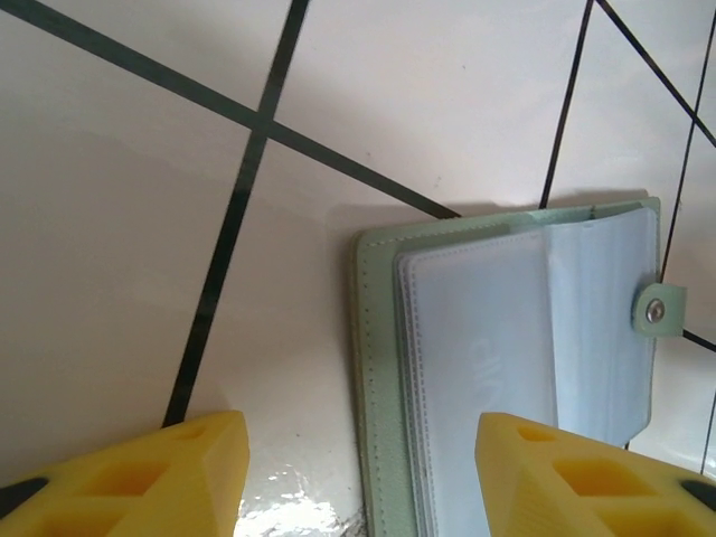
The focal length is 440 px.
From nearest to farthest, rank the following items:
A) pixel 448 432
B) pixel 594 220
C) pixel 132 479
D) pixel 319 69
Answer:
1. pixel 132 479
2. pixel 319 69
3. pixel 448 432
4. pixel 594 220

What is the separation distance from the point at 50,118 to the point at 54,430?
0.174 ft

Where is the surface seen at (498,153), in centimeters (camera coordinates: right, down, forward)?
(4.3, -3.6, 13.4)

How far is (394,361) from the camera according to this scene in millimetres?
110

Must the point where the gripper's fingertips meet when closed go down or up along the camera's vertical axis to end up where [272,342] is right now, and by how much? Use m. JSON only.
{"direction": "up", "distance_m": 0.018}

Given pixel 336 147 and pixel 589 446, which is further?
pixel 336 147

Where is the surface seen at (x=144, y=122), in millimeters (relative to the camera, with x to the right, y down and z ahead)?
(-39, -27, 80)

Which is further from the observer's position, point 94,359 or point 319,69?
point 319,69

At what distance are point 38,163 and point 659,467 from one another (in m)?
0.110

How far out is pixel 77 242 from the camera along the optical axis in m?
0.076

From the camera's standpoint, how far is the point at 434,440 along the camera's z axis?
0.117 meters

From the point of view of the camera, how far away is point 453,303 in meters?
0.117

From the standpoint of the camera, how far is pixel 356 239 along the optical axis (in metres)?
0.107

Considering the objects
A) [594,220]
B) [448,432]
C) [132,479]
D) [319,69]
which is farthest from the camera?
[594,220]

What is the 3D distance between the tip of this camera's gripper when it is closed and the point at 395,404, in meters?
0.020

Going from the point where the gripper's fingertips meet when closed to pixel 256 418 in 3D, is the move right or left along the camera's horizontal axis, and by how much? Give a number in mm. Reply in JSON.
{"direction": "left", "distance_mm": 23}

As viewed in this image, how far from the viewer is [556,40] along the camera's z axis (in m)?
0.147

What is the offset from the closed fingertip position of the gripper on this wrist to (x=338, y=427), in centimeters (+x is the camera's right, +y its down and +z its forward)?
(-0.6, 0.5, 1.5)

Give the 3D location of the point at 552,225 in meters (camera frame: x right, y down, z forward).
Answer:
(0.064, -0.015, 0.144)

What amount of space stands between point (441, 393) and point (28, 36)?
0.113 metres

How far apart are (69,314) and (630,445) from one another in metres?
0.225

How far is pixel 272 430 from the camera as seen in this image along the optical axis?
0.325 ft

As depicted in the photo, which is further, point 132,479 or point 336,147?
point 336,147

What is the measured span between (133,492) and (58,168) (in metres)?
0.056

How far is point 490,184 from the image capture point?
133 mm

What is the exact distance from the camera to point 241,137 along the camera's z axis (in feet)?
0.296
